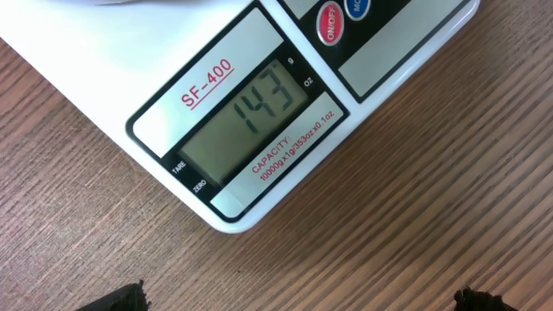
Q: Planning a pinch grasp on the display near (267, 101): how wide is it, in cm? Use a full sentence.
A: The width across the display near (267, 101) works out to 1.9 cm.
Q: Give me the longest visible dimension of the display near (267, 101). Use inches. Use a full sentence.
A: Tip to tip, the display near (267, 101) measures about 2.0 in.
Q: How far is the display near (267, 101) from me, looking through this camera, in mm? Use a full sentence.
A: In this image, the depth of the display near (267, 101) is roughly 130 mm.
